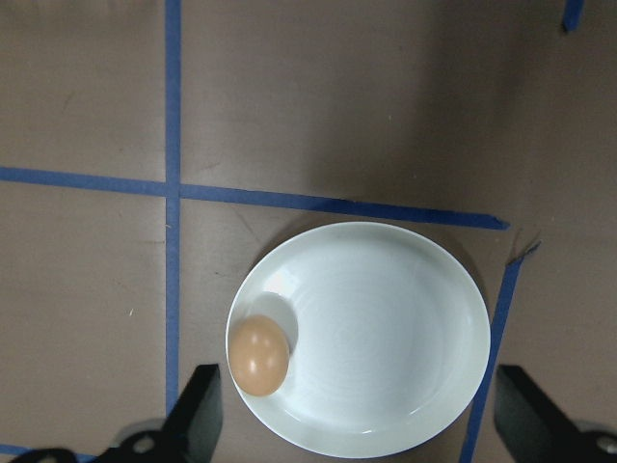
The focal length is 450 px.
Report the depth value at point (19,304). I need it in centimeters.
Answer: 33.2 centimeters
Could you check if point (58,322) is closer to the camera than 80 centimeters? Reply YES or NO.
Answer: YES
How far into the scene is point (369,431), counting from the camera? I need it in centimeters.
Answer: 34.4 centimeters
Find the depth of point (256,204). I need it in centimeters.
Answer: 30.2 centimeters
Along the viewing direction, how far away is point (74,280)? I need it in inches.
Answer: 12.8 inches
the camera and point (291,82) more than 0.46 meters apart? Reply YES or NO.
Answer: NO
